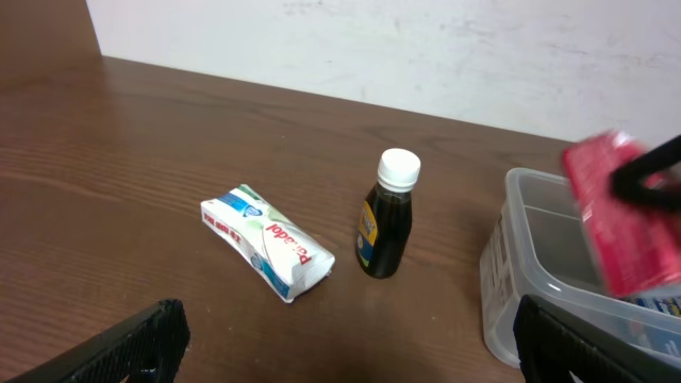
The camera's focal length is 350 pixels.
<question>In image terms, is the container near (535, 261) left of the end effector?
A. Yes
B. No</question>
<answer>B</answer>
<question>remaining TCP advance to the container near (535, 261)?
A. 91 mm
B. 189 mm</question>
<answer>A</answer>
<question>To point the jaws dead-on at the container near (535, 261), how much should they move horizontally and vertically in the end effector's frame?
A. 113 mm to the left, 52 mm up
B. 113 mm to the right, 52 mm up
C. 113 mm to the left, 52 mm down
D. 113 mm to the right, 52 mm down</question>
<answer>D</answer>
